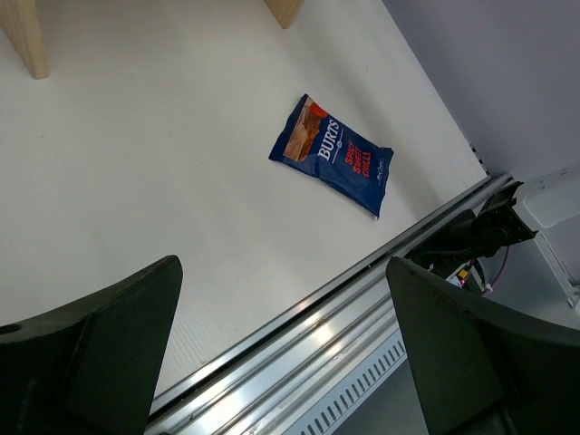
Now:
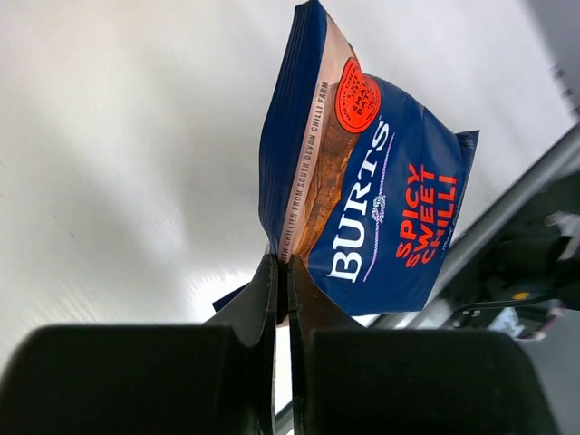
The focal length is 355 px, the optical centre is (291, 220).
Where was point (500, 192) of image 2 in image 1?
[441, 203]
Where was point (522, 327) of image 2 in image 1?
hidden
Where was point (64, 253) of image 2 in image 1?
[197, 171]
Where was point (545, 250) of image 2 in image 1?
[468, 224]
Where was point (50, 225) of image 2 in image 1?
[192, 155]
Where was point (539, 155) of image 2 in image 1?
[464, 188]
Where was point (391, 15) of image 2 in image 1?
[370, 97]
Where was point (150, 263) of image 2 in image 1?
[240, 188]
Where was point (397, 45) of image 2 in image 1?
[374, 111]
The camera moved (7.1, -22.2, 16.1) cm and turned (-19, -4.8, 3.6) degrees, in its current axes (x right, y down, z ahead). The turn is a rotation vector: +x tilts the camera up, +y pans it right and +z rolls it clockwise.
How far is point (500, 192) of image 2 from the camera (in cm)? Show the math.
Match in image 1: (441, 203)
Lens distortion: small
With the camera's turn undone = (441, 203) rotated by (19, 4.8, -3.6) degrees = (486, 63)
Disparity in y = 63 - 192 = -129 px
Pixels from centre = 63 - 220 = -157 px
Depth = (focal length * move down - pixels from centre * move ahead) / disparity = (355 * (-22.2) - (-157) * 16.1) / (-129) = (-7881 - (-2527.7)) / (-129) = -5353.3 / (-129) = 41.5 cm
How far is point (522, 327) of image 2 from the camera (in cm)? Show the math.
Match in image 1: hidden, so can't triangulate
Estimated depth ≈ 41.9 cm
